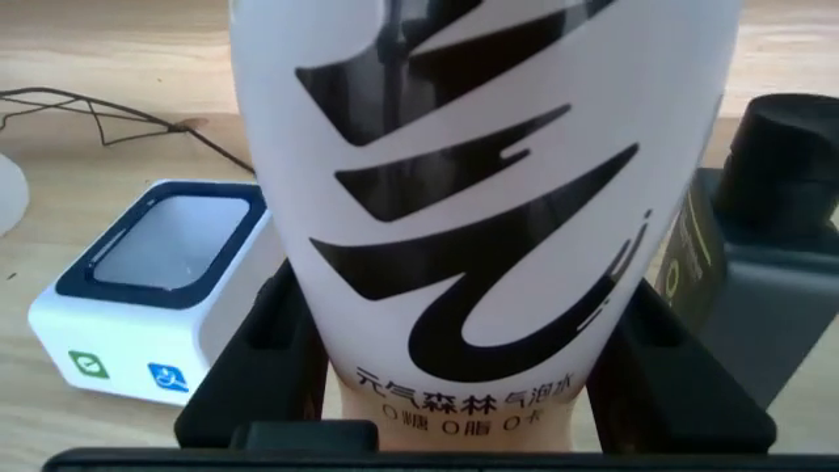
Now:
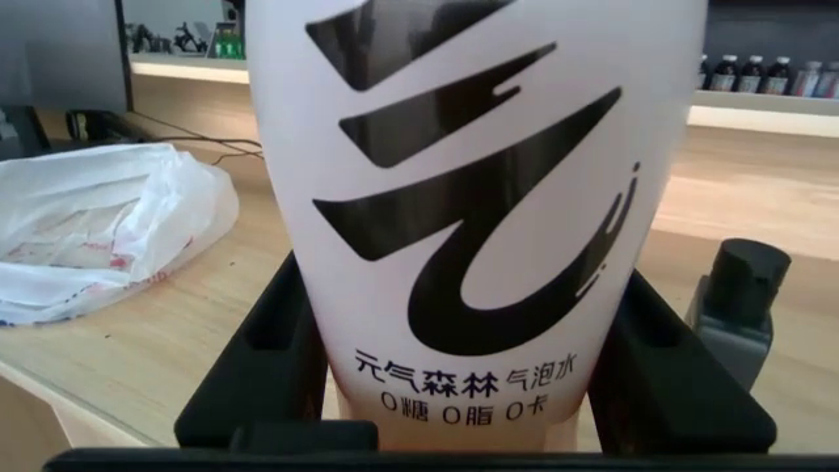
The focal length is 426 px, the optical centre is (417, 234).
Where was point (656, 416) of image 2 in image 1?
on the gripper
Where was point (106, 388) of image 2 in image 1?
out of view
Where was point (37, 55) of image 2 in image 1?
out of view
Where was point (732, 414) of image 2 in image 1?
on the gripper
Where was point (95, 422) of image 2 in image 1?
out of view
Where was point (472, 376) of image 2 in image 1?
moved
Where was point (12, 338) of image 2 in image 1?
out of view
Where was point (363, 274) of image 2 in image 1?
moved
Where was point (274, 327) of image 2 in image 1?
on the gripper
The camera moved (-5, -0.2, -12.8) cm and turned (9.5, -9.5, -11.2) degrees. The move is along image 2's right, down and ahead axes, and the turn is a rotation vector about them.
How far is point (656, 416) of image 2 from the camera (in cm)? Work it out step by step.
Same point in image 1: it moves with the camera, so can't triangulate
Depth: about 6.7 cm
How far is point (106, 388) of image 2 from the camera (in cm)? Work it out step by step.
Same point in image 1: out of view, so can't triangulate
Depth: about 32.3 cm
